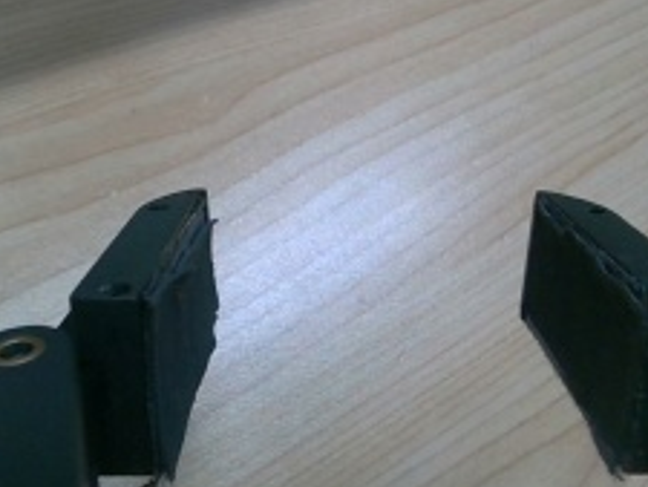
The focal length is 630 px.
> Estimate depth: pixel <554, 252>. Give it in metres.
It's 0.101 m away.
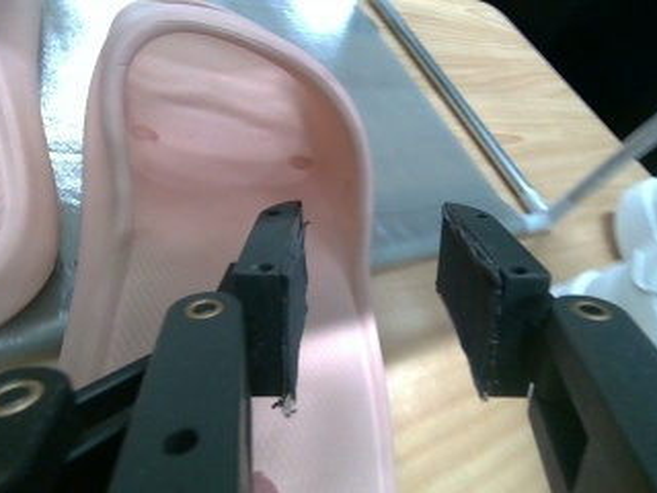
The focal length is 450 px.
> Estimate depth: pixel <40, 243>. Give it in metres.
It's 0.135 m away.
